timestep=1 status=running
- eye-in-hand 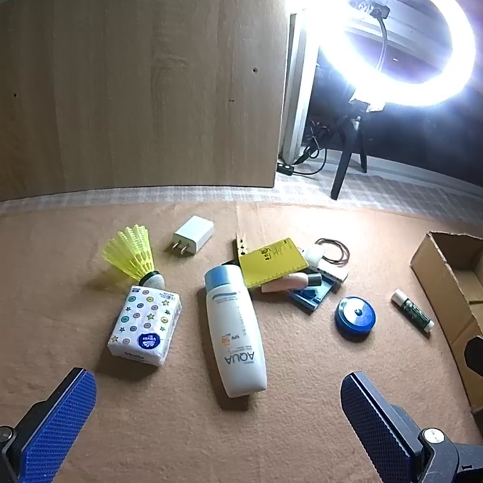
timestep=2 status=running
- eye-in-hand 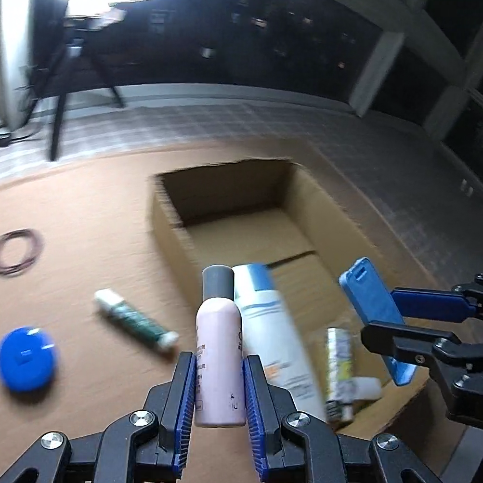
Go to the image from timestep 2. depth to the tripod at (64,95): 28 centimeters
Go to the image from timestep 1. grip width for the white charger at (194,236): 4 centimeters
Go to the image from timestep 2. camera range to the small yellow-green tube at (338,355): 23 centimeters
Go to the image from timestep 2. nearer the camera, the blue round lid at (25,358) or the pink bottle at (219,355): the pink bottle
